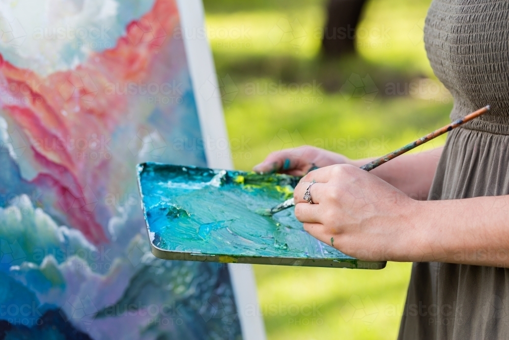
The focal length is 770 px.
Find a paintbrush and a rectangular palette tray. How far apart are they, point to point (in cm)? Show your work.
Paintbrush: at (388, 156), depth ≈ 88.6 cm
Rectangular palette tray: at (229, 219), depth ≈ 97.0 cm
Difference in the image plane ≈ 20.1 cm
Depth difference = 97.0 − 88.6 = 8.4 cm
Straight-line distance = √(difference in the image plane² + depth difference²) = √(20.1² + 8.4²) = 21.8 cm
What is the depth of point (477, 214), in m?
0.80
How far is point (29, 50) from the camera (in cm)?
107.1
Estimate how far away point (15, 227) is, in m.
1.05
